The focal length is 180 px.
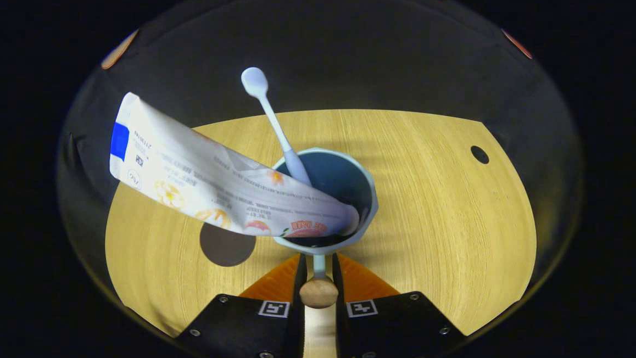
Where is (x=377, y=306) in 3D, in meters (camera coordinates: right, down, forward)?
(0.029, 0.070, 0.060)

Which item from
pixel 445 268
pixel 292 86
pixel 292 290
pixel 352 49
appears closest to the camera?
pixel 292 290

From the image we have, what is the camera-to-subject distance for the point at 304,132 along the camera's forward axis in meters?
0.295

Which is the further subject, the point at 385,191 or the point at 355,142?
the point at 355,142

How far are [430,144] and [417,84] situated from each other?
12.7 centimetres

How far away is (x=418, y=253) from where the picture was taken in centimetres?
17.0

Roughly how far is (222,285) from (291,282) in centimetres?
14.1

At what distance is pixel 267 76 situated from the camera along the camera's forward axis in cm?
23.6

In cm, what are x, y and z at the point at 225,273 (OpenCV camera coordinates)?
(-11.5, 13.3, 16.7)

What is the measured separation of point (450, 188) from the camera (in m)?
0.216

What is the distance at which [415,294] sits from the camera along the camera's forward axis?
63 millimetres

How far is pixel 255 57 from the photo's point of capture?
192 millimetres

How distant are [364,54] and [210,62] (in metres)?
0.244

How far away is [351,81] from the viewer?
0.823ft

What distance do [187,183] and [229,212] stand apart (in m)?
0.023

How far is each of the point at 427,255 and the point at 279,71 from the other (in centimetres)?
36.5

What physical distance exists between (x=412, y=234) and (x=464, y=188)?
0.140 meters

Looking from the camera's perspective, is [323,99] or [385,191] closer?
[385,191]

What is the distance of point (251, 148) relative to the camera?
0.926 ft

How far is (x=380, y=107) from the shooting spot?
0.313 m

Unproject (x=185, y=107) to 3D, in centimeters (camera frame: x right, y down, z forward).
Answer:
(-28.6, -17.6, 27.1)

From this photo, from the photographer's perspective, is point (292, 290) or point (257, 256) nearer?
point (292, 290)

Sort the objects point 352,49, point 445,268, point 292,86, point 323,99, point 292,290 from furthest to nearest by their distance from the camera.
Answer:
point 323,99 → point 292,86 → point 352,49 → point 445,268 → point 292,290
